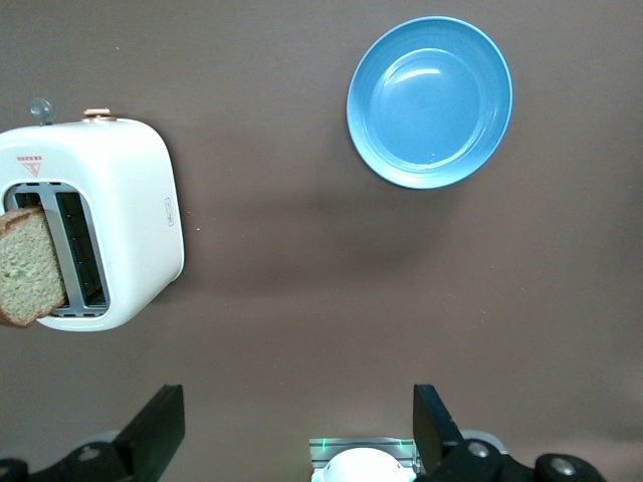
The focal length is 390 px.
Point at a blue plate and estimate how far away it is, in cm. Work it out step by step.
Location: (432, 95)
Opposite edges: (348, 102), (511, 102)
Size in the image = 511 - 348 = 163 px
Actual size ≈ 19.6 cm
Distance = focal length × actual size / size in the image = 390 × 19.6 / 163 = 46.9 cm
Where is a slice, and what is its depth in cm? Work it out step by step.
Location: (32, 286)
Opposite edges: (33, 206), (33, 322)
Size in the image = 322 - 206 = 116 px
Actual size ≈ 11.6 cm
Distance = focal length × actual size / size in the image = 390 × 11.6 / 116 = 39.0 cm
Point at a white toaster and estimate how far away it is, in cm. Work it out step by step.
Location: (96, 171)
Opposite edges: (69, 123), (120, 324)
Size in the image = √((120 - 69)² + (324 - 123)²) = 207 px
Actual size ≈ 21.5 cm
Distance = focal length × actual size / size in the image = 390 × 21.5 / 207 = 40.5 cm
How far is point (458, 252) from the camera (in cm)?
55.6
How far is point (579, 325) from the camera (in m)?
0.587
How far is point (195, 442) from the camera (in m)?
0.695
